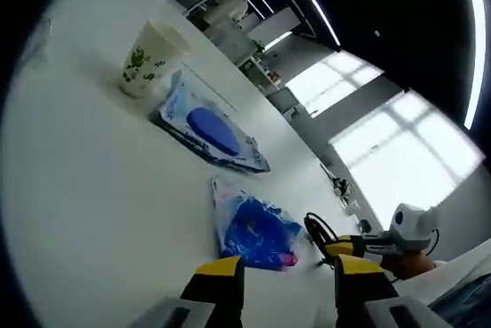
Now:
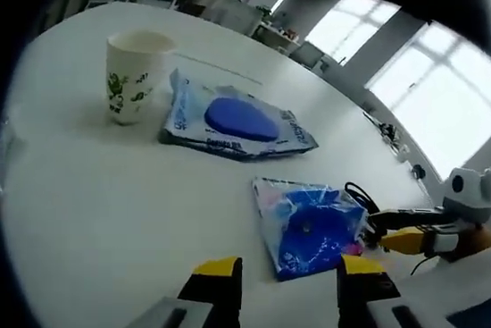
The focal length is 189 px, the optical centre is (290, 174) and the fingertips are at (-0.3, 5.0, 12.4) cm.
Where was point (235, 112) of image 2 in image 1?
[211, 122]
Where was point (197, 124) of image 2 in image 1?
[181, 119]
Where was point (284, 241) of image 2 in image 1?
[230, 230]
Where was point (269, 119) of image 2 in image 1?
[235, 138]
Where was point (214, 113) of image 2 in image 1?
[195, 117]
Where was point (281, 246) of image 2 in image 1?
[227, 233]
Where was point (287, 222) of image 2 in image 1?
[235, 212]
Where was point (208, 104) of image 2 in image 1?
[193, 108]
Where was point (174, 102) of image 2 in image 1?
[170, 95]
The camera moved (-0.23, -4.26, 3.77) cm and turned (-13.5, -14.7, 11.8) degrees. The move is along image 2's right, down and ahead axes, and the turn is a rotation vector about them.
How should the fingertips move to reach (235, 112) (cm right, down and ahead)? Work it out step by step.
In image 1: (211, 122)
Lens distortion: small
Corrected for the turn = (211, 122) rotated by (13.5, 14.7, -11.8) degrees = (246, 90)
Shift in y = 90 − 112 = -22 px
Pixels from centre = 90 − 174 = -84 px
Depth = (focal length × move down − pixels from centre × move ahead) ÷ shift = (189 × (-4.26) − (-84) × 3.77) ÷ (-22) = (-805.14 − (-316.68)) ÷ (-22) = -488.46 ÷ (-22) = 22.2 cm
Right of the camera ≈ -6.9 cm
Down from the camera ≈ -7.9 cm
From the fingertips = (right, down, depth) − fingertips = (-6.9, -7.9, 22.2) − (-0.3, 5.0, 12.4) = (-6.6, -12.9, 9.8) cm
Would the fingertips close on that exact spot? no
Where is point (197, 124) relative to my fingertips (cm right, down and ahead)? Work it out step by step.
In image 1: (181, 119)
Lens distortion: large, but it has little effect on this depth
Corrected for the turn = (181, 119) rotated by (13.5, 14.7, -11.8) degrees = (220, 95)
Shift in y = 95 − 124 = -29 px
Pixels from centre = 95 − 174 = -79 px
Depth = (focal length × move down − pixels from centre × move ahead) ÷ shift = (189 × (-4.26) − (-79) × 3.77) ÷ (-29) = (-805.14 − (-297.83)) ÷ (-29) = -507.31 ÷ (-29) = 17.5 cm
Right of the camera ≈ -9.6 cm
Down from the camera ≈ -5.2 cm
From the fingertips = (right, down, depth) − fingertips = (-9.6, -5.2, 17.5) − (-0.3, 5.0, 12.4) = (-9.3, -10.2, 5.1) cm
Would the fingertips close on that exact spot? no
